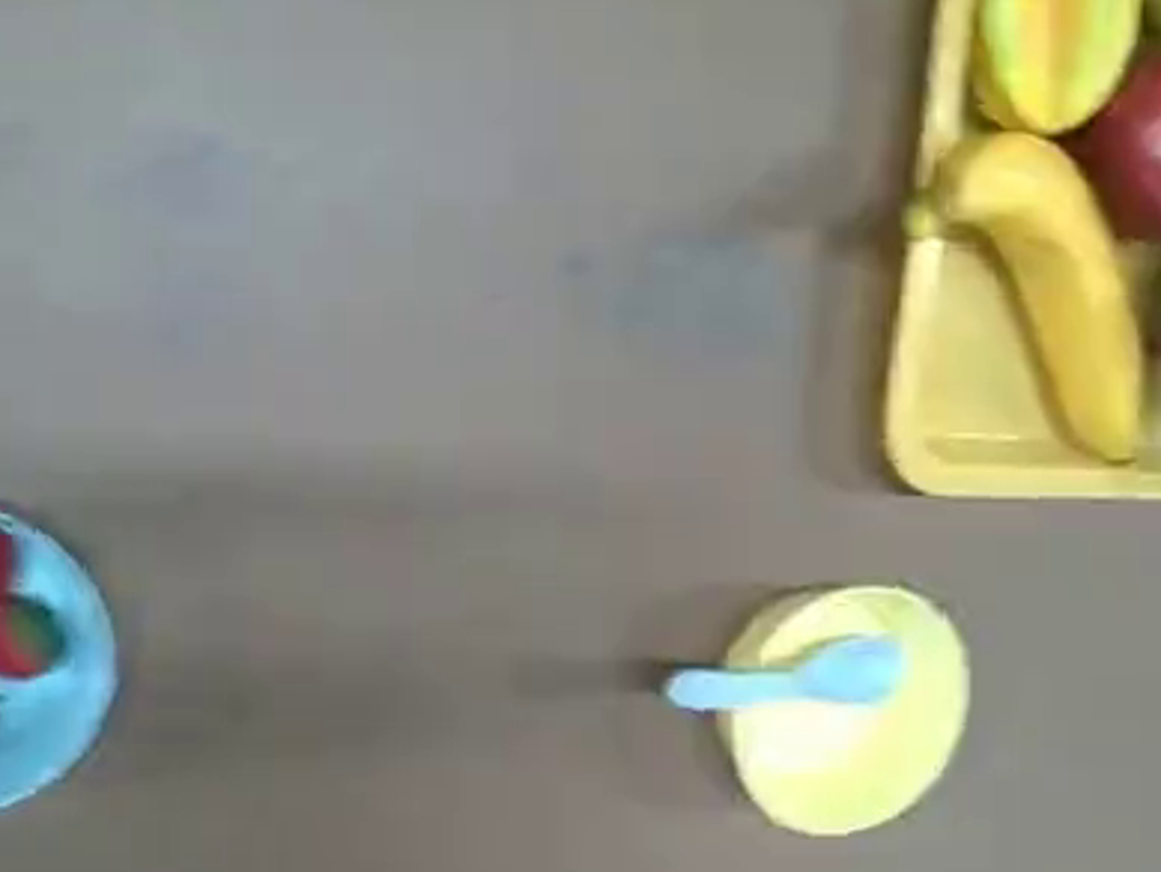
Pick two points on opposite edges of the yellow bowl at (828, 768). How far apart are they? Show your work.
Physical span ≈ 10.4 cm
Opposite edges: (744, 710), (965, 710)
Span in pixels = 965 - 744 = 221 px
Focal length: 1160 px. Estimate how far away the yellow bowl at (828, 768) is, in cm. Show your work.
Distance from the camera = focal length · physical span / span in pixels = 1160 · 10.4 / 221 = 54.6 cm
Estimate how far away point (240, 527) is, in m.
0.472
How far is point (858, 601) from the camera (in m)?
0.522
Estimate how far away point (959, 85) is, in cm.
48.1
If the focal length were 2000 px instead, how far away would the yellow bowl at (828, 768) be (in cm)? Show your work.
Distance from the camera = focal length · physical span / span in pixels = 2000 · 10.4 / 221 = 94.1 cm
